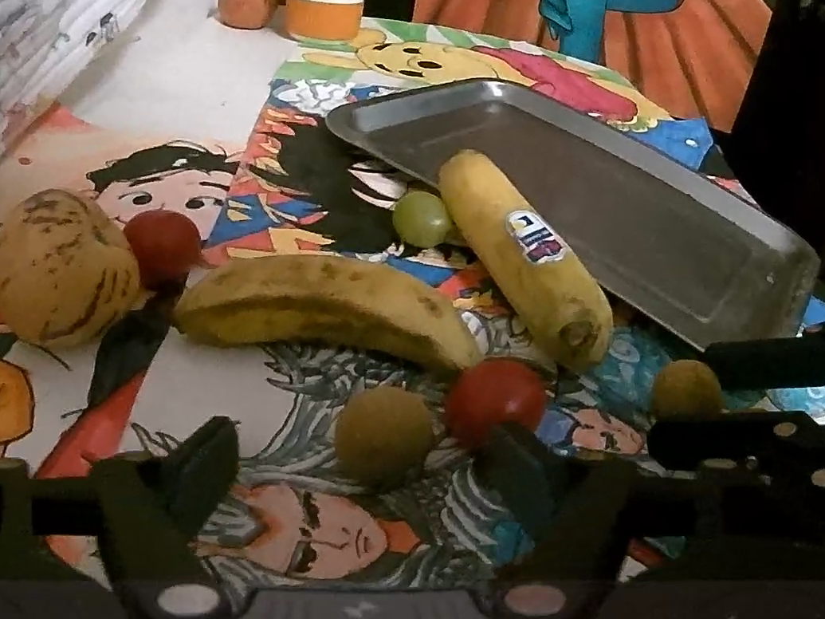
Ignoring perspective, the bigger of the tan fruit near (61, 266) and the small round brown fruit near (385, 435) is the tan fruit.
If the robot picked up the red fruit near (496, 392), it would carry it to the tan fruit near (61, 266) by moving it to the left in the frame.
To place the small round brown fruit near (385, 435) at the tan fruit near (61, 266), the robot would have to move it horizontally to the left in the image.
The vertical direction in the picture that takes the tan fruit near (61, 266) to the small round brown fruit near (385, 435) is down.
